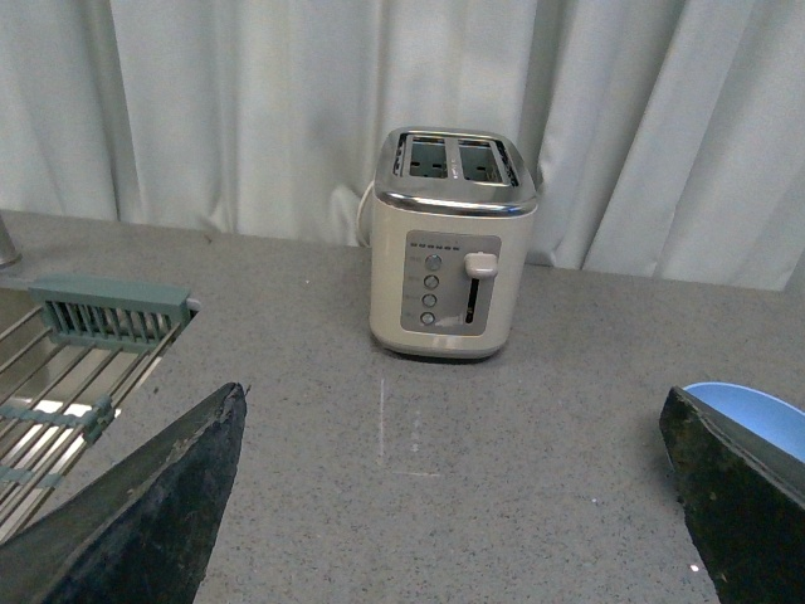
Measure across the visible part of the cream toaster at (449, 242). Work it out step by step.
True span: about 14.5 cm
Edges: (371, 237), (528, 249)
Span in the image = sqrt((528 - 371)^2 + (249 - 237)^2) = 157 px
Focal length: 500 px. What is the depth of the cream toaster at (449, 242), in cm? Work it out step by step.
Distance = focal length * true span / span in the image = 500 * 14.5 / 157 = 46.2 cm
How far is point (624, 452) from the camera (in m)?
0.442
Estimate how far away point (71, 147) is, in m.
0.707
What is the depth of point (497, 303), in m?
0.484
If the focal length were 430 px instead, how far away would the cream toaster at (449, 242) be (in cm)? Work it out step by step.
Distance = focal length * true span / span in the image = 430 * 14.5 / 157 = 39.7 cm
